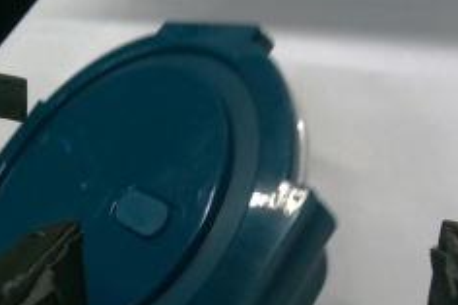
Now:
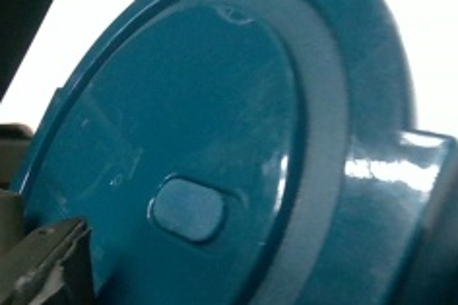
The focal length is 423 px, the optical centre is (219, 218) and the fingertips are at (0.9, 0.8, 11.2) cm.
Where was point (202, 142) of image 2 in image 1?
[159, 167]
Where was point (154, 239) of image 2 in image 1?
[113, 232]
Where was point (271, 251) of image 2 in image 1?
[196, 247]
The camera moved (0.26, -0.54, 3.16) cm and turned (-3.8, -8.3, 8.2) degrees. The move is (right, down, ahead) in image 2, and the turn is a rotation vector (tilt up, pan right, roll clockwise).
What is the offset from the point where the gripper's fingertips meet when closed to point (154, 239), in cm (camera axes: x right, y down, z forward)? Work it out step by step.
Match in image 1: (113, 232)
Lens distortion: small
With the camera's turn undone = (113, 232) rotated by (3.8, 8.3, -8.2) degrees = (177, 214)
Disparity in y = 214 - 239 = -25 px
Pixels from centre = 214 - 218 = -4 px
Depth = (focal length * move down - pixels from centre * move ahead) / disparity = (423 * (-0.54) - (-4) * 3.16) / (-25) = (-228.42 - (-12.64)) / (-25) = -215.78 / (-25) = 8.6 cm
Right of the camera = (x - centre x) * depth / focal length = (154 - 219) * 8.6 / 423 = -1.3 cm
Down from the camera = (y - centre y) * depth / focal length = (239 - 218) * 8.6 / 423 = 0.4 cm
Offset = (right, down, depth) - fingertips = (-1.3, 0.4, 8.6) - (0.9, 0.8, 11.2) = (-2.2, -0.4, -2.6) cm
Would the fingertips close on that exact spot? maybe
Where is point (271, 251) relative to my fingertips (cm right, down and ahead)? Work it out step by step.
Match in image 1: (196, 247)
Lens distortion: small
With the camera's turn undone = (196, 247) rotated by (3.8, 8.3, -8.2) degrees = (260, 218)
Disparity in y = 218 - 251 = -33 px
Pixels from centre = 218 - 218 = 0 px
Depth = (focal length * move down - pixels from centre * move ahead) / disparity = (423 * (-0.54) - 0 * 3.16) / (-33) = (-228.42 - 0) / (-33) = -228.42 / (-33) = 6.9 cm
Right of the camera = (x - centre x) * depth / focal length = (271 - 219) * 6.9 / 423 = 0.8 cm
Down from the camera = (y - centre y) * depth / focal length = (251 - 218) * 6.9 / 423 = 0.5 cm
Offset = (right, down, depth) - fingertips = (0.8, 0.5, 6.9) - (0.9, 0.8, 11.2) = (-0.1, -0.3, -4.3) cm
Would the fingertips close on that exact spot? maybe
